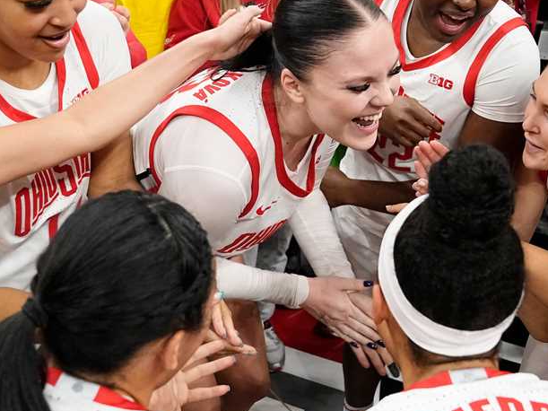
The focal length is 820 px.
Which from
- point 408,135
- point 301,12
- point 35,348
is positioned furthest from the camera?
point 408,135

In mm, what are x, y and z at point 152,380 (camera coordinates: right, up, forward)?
(-212, -307, 1436)

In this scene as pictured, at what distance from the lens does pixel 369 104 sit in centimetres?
234

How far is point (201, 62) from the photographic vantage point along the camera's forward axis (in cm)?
231

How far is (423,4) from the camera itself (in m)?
2.74

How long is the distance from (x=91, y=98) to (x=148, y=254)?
94 centimetres

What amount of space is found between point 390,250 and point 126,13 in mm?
2127

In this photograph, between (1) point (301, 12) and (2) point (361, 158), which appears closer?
(1) point (301, 12)

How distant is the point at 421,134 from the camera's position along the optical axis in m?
2.79

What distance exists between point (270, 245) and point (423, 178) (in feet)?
4.47

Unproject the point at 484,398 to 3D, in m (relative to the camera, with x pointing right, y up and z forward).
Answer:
(0.35, -0.32, 1.38)

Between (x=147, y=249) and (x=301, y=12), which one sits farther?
(x=301, y=12)

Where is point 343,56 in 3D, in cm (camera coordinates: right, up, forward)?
(19, 42, 227)

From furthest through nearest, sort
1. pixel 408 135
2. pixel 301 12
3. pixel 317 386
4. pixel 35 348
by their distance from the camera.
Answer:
pixel 317 386
pixel 408 135
pixel 301 12
pixel 35 348

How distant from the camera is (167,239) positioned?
53.2 inches

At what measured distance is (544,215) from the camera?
4.38 meters

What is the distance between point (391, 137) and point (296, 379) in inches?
51.3

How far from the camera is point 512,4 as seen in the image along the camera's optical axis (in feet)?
11.8

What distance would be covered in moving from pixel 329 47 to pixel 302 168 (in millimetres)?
458

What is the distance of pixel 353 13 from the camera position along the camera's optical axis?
227 cm

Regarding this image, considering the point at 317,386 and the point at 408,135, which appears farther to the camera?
the point at 317,386

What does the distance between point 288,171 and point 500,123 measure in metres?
0.79

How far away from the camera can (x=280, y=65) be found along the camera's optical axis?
2.40 meters
